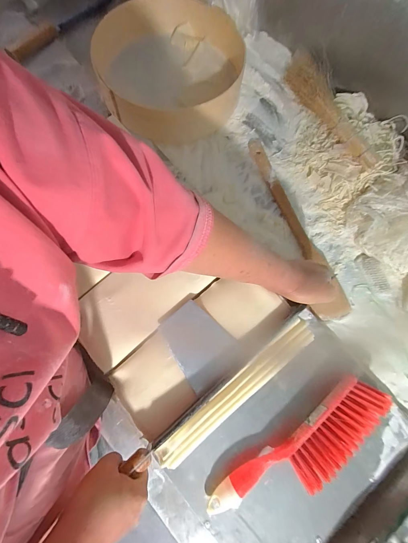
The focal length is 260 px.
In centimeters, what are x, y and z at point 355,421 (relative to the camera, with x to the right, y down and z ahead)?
(22.6, 22.4, 39.0)

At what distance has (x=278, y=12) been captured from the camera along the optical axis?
60.0 centimetres

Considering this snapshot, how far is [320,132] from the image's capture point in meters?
0.559

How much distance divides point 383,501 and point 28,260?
57.6cm

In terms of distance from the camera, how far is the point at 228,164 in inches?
21.56

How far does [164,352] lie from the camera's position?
351mm

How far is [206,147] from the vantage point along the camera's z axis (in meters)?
0.547

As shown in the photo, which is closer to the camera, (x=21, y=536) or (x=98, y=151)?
(x=98, y=151)

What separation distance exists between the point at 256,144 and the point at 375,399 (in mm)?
511

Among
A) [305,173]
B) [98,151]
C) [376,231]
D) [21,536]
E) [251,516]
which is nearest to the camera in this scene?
[98,151]

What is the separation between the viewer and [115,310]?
36.2cm

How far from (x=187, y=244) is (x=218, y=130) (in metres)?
0.432

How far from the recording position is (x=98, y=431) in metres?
0.423

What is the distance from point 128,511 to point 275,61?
33.20 inches

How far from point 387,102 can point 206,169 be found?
1.289 feet

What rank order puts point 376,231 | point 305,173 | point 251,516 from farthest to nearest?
1. point 305,173
2. point 376,231
3. point 251,516

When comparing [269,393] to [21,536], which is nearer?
[21,536]

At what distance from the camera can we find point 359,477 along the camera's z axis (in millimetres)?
407

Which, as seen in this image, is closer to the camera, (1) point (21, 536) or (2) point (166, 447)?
(1) point (21, 536)

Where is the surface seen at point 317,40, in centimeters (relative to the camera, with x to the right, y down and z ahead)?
(24.0, -48.8, 55.2)

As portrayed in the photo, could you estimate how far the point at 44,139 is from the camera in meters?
0.140

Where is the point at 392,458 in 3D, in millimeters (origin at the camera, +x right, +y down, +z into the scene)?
(303, 301, 420)

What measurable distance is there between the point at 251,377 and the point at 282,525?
0.790 ft
